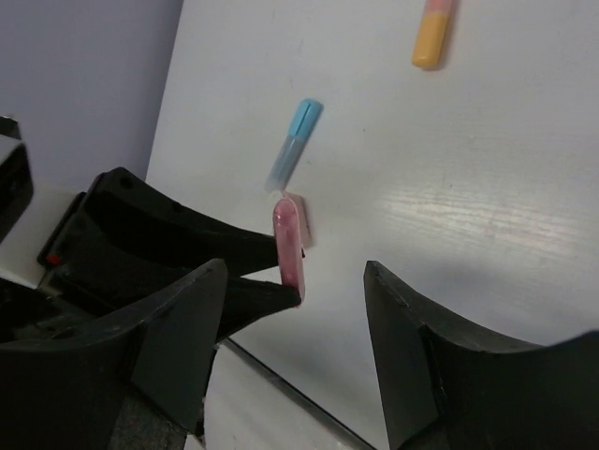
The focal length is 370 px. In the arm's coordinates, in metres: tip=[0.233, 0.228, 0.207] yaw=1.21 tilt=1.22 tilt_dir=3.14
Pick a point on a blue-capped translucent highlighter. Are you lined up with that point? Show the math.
Blue-capped translucent highlighter: pixel (309, 112)
Spot straight below the gripper: (473, 283)
Offset right in the image: about -0.152 m
Offset up in the image: about 0.191 m
Image right, in the arm's axes = (cos(yaw), sin(yaw)) = (cos(1.21), sin(1.21)) = (0.353, 0.936)
Image up, in the arm's axes = (-sin(yaw), cos(yaw)) = (-0.936, 0.353)
Move = offset right * image right + offset up * image up = -0.152 * (0.353, 0.936) + 0.191 * (-0.936, 0.353) = (-0.232, -0.075) m
Goal = tip + move = (0.233, 0.228) + (-0.232, -0.075) = (0.001, 0.153) m
Distance to move = sqrt((-0.232)^2 + (-0.075)^2) = 0.244 m
Lined up (within 0.02 m)? 0.244 >= 0.02, so no
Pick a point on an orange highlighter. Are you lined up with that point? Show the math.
Orange highlighter: pixel (431, 49)
Spot straight below the gripper: (473, 283)
Offset right in the image: about -0.009 m
Offset up in the image: about 0.196 m
Image right, in the arm's axes = (cos(yaw), sin(yaw)) = (cos(1.21), sin(1.21)) = (0.353, 0.936)
Image up, in the arm's axes = (-sin(yaw), cos(yaw)) = (-0.936, 0.353)
Move = offset right * image right + offset up * image up = -0.009 * (0.353, 0.936) + 0.196 * (-0.936, 0.353) = (-0.187, 0.061) m
Goal = tip + move = (0.233, 0.228) + (-0.187, 0.061) = (0.046, 0.289) m
Distance to move = sqrt((-0.187)^2 + 0.061^2) = 0.197 m
Lined up (within 0.02 m)? 0.197 >= 0.02, so no
